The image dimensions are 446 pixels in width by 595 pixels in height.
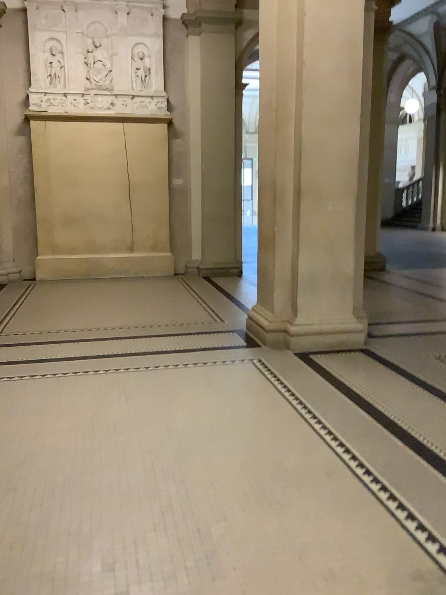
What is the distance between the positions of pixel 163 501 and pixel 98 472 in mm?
439

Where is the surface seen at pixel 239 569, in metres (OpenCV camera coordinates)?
(0.06, 1.02, 2.13)

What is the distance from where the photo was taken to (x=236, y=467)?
2.89 m

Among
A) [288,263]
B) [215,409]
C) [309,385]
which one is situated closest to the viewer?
[215,409]

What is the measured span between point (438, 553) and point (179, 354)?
2.97 m

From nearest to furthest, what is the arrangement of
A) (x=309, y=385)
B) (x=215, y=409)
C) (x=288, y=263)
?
1. (x=215, y=409)
2. (x=309, y=385)
3. (x=288, y=263)

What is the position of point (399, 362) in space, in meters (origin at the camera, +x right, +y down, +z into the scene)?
(1.46, 0.54, 4.63)

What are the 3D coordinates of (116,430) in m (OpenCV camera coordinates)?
(-0.63, 0.79, 3.33)

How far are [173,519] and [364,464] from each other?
3.48ft

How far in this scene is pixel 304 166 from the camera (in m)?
4.81

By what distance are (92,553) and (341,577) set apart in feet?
3.14

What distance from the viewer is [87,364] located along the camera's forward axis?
4561 mm

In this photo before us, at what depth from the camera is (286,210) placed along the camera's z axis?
473 centimetres

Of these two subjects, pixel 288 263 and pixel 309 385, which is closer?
pixel 309 385

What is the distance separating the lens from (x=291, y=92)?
463cm

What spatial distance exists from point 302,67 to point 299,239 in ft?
4.79

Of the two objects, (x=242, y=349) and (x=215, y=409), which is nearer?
(x=215, y=409)

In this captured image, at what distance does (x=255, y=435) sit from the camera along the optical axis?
3.26m

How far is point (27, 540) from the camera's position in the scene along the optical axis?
230 cm

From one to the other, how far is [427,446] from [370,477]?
529mm

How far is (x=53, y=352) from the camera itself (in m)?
4.79

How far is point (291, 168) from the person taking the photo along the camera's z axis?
4.73 m
